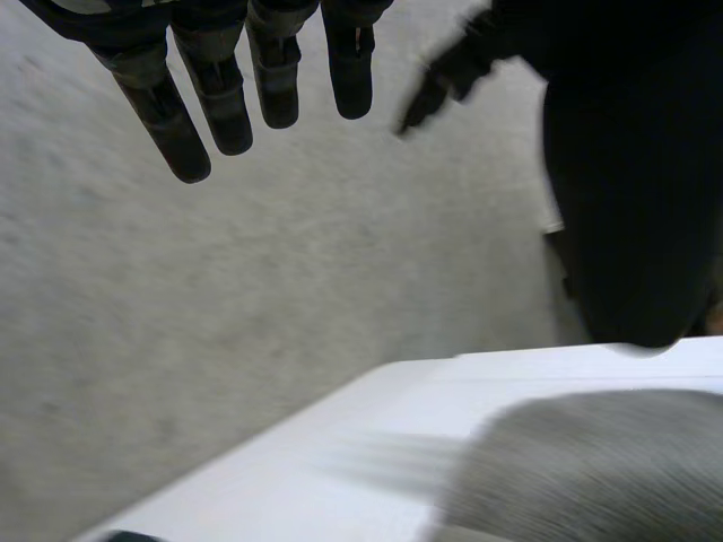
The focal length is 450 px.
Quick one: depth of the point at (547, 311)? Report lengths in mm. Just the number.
1518
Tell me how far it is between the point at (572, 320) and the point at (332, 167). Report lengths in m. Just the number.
1.213
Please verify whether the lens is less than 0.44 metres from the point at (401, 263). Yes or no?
no
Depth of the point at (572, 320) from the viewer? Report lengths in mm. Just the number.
1674
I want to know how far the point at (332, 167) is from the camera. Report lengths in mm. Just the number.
907
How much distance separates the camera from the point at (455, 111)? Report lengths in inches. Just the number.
51.5
